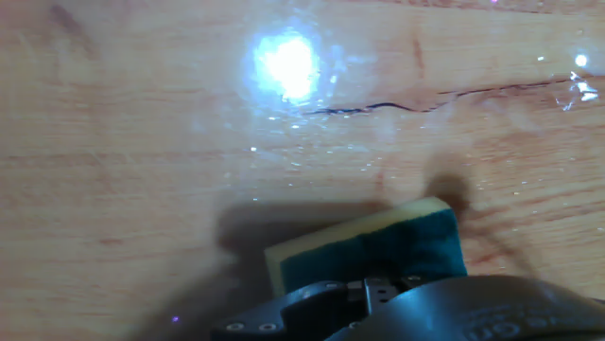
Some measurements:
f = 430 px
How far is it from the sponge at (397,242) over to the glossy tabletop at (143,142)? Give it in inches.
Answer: Around 5.4 inches.
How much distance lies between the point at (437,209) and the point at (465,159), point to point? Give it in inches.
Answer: It's about 2.0 inches.
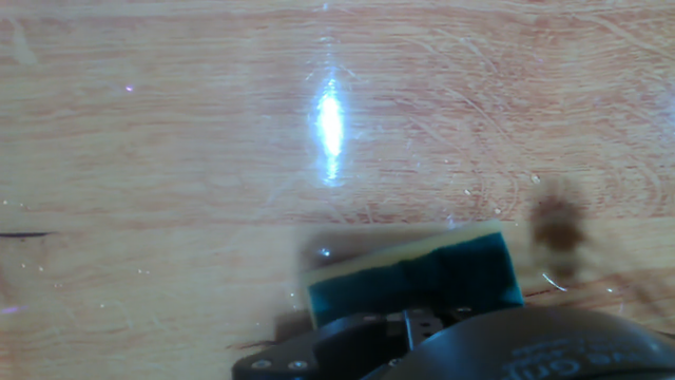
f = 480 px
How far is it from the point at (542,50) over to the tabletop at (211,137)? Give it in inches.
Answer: Around 6.5 inches.
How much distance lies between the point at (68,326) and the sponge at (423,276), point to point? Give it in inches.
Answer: It's about 6.8 inches.
